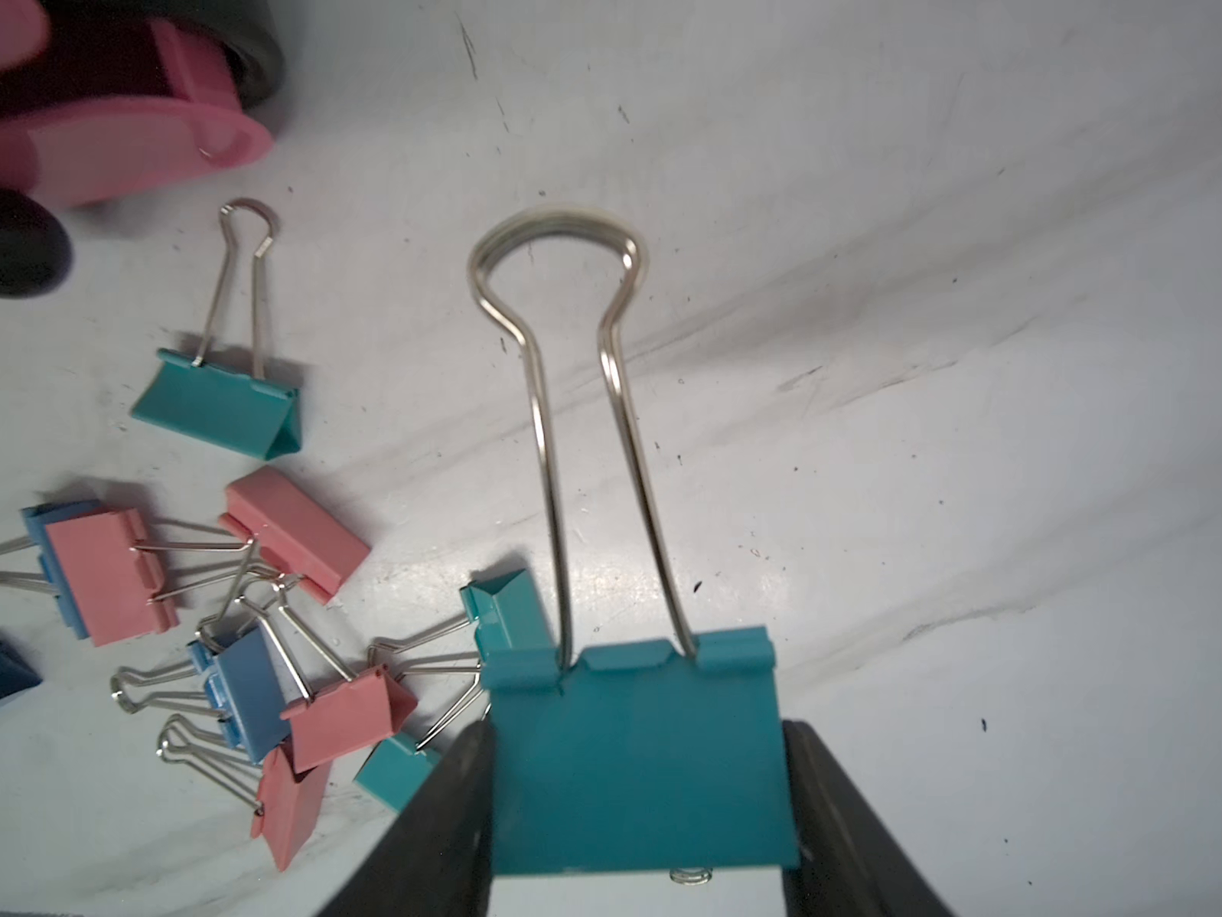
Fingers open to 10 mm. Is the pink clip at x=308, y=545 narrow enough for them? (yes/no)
No
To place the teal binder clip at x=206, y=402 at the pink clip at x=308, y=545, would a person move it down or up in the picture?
down
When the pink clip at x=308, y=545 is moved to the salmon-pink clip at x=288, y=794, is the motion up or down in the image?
down
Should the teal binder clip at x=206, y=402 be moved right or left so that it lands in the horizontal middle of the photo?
right
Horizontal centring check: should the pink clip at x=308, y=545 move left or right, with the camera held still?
right
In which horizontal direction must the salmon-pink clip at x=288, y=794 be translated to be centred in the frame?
right
